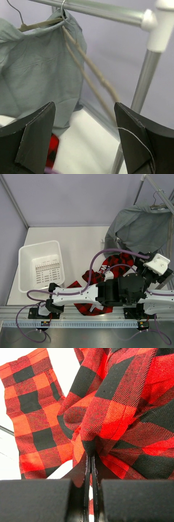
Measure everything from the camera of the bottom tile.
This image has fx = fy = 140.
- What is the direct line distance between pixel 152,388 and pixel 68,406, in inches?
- Just about 5.2 inches.
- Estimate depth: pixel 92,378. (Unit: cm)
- 20.9 centimetres.
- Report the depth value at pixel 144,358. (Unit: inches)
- Roughly 4.0 inches from the viewpoint.
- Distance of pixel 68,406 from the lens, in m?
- Depth: 0.221 metres.
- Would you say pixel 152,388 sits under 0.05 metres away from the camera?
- no
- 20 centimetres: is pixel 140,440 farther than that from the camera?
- no
